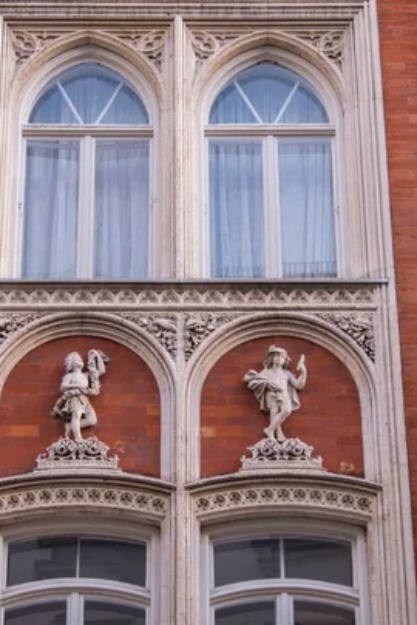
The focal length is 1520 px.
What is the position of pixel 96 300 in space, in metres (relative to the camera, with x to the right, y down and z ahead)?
(-1.08, -0.12, 14.70)

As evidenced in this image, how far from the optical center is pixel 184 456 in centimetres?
1387

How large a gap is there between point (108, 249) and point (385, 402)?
3.38 meters

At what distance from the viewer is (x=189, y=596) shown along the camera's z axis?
43.4ft

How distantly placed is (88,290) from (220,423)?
6.20 ft

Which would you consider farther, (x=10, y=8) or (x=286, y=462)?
(x=10, y=8)

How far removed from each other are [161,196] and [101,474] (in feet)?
11.0

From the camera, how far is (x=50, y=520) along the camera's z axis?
1376 cm

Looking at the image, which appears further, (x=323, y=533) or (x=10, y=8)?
(x=10, y=8)

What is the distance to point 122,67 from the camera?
16.5m

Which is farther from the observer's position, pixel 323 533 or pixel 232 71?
pixel 232 71

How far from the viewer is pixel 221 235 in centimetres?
1563

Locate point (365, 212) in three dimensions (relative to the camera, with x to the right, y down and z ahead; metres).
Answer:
(1.58, -1.01, 15.32)

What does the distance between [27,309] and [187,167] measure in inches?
93.2

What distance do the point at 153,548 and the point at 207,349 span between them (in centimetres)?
200

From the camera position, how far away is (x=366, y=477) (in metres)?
13.8

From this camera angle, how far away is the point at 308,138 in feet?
53.4

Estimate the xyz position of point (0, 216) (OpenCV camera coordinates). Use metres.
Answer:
(-2.11, -0.97, 15.43)

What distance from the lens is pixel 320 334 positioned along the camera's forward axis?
47.8 feet

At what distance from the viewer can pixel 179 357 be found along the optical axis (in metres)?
14.4

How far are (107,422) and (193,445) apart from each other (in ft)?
2.77
